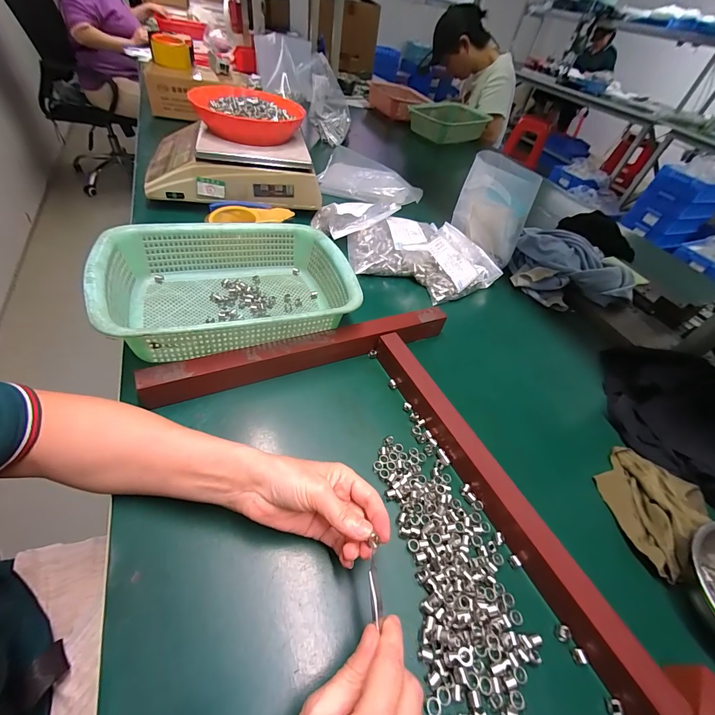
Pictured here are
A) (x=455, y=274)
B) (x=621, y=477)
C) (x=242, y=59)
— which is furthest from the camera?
(x=242, y=59)

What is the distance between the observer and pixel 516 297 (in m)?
0.649

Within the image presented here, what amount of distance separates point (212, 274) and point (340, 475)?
380mm

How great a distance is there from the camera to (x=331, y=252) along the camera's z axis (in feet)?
1.642

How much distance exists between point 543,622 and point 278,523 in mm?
242

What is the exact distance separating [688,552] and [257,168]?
2.629 feet

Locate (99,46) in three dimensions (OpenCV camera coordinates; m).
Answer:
(-1.199, -1.447, 1.558)

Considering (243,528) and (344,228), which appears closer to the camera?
(243,528)

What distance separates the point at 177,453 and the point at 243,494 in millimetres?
66

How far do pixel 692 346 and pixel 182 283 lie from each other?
2.491 ft

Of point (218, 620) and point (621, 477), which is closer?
point (218, 620)

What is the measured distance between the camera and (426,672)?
0.827ft

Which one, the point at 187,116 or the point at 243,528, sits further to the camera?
the point at 187,116

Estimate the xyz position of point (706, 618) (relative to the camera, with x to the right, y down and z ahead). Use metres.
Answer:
(0.315, 0.236, 0.303)

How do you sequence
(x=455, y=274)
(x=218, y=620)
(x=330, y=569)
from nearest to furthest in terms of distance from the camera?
(x=218, y=620) < (x=330, y=569) < (x=455, y=274)

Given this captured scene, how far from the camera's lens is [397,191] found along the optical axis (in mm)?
800

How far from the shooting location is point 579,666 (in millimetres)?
271

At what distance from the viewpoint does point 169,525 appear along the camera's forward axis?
287mm

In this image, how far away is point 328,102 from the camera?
42.57 inches

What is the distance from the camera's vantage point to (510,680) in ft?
0.824

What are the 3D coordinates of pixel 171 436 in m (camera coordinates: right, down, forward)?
(-0.157, 0.067, 0.283)

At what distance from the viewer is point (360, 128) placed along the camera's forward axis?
1.379 meters

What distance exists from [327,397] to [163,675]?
265mm
